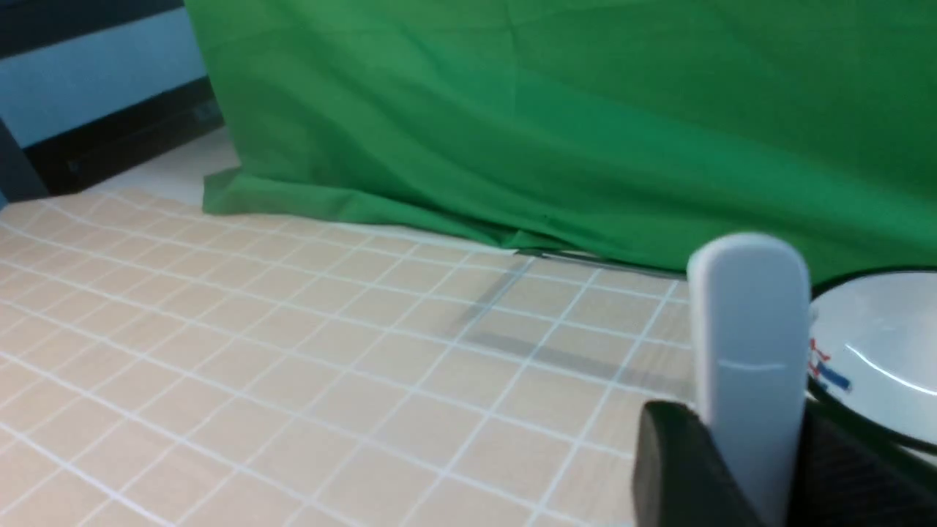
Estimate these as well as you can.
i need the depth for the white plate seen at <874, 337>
27.6 cm.
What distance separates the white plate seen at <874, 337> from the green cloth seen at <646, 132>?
16.8 cm.
